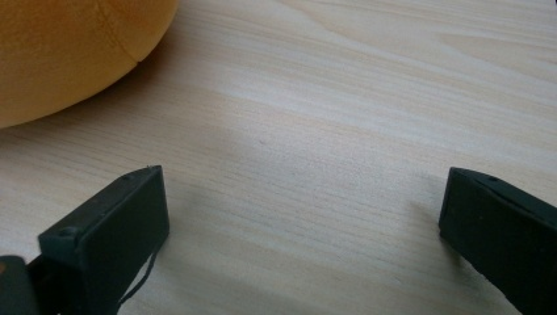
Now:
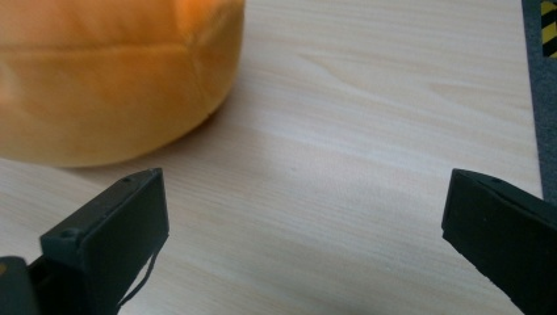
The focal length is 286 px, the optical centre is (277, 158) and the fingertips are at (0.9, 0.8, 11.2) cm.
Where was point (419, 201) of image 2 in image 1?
[436, 184]
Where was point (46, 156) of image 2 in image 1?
out of view
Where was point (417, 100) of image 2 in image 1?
[425, 54]
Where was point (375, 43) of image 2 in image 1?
out of view
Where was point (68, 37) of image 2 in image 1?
out of view
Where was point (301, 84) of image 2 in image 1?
[273, 33]
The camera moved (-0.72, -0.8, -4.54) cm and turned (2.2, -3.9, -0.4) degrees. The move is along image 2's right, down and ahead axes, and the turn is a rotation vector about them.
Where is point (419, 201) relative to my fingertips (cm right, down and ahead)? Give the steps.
Same point in image 1: (436, 184)
Lens distortion: small
Without the rotation = (436, 184) rotated by (-2.2, 3.9, 0.4) degrees = (463, 198)
Shift in x = 463 - 419 = 44 px
Pixels from centre = 463 - 277 = 186 px
Depth = (focal length * move right - pixels from centre * move ahead) / shift = (286 * (-0.72) - 186 * (-4.54)) / 44 = (-205.92 - (-844.44)) / 44 = 638.52 / 44 = 14.5 cm
Right of the camera = (x - centre x) * depth / focal length = (419 - 277) * 14.5 / 286 = 7.2 cm
Down from the camera = (y - centre y) * depth / focal length = (201 - 158) * 14.5 / 286 = 2.2 cm
From the fingertips = (right, down, depth) - fingertips = (7.2, 2.2, 14.5) - (0.9, 0.8, 11.2) = (6.3, 1.4, 3.3) cm
Would the fingertips close on that exact spot? no
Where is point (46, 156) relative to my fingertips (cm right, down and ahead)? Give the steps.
Same point in image 1: out of view, so can't triangulate
Estimated depth ≈ 12.2 cm
Right of the camera = (x - centre x) * depth / focal length = (46 - 277) * 12.2 / 286 = -9.9 cm
Down from the camera = (y - centre y) * depth / focal length = (156 - 158) * 12.2 / 286 = -0.1 cm
From the fingertips = (right, down, depth) - fingertips = (-9.9, -0.1, 12.2) - (0.9, 0.8, 11.2) = (-10.8, -0.9, 1.0) cm
Would the fingertips close on that exact spot? no
